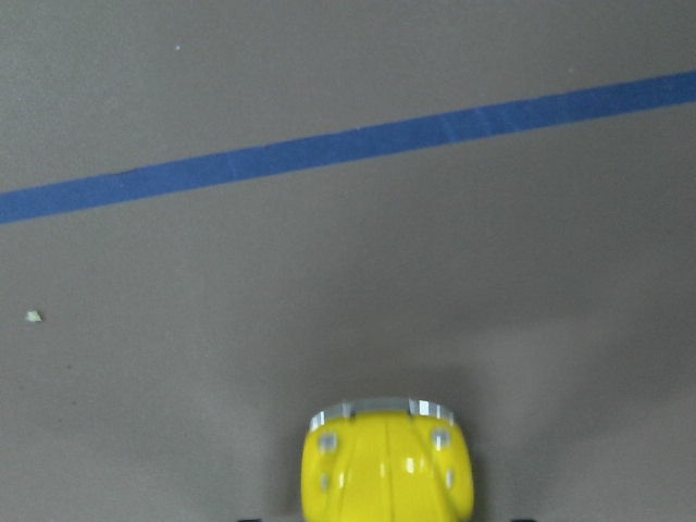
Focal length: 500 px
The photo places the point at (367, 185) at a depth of 168 mm.
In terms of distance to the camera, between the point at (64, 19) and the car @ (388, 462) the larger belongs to the point at (64, 19).
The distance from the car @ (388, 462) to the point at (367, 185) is 86 mm.
